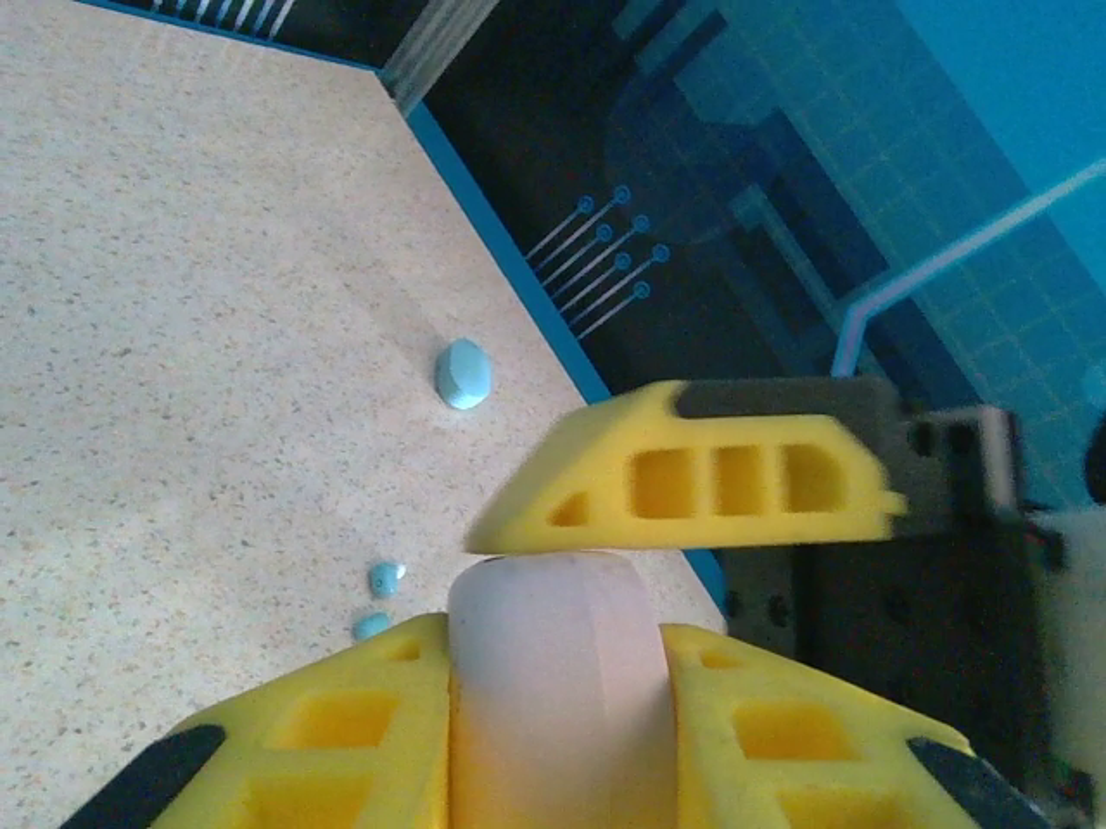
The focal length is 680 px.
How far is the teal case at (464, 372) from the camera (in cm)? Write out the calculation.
Actual size ≈ 6.0 cm
Endpoints: (464, 339), (464, 410)
Apparent size = 410 - 339 = 71 px
Depth = focal length × actual size / apparent size = 680 × 6.0 / 71 = 57.5 cm
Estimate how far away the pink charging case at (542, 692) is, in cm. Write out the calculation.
Actual size ≈ 2.3 cm
Endpoints: (452, 694), (668, 690)
Apparent size = √((668 - 452)² + (694 - 690)²) = 216 px
Depth = focal length × actual size / apparent size = 680 × 2.3 / 216 = 7.2 cm
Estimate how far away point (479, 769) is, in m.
0.069
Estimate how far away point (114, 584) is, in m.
0.319
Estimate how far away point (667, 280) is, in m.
0.690
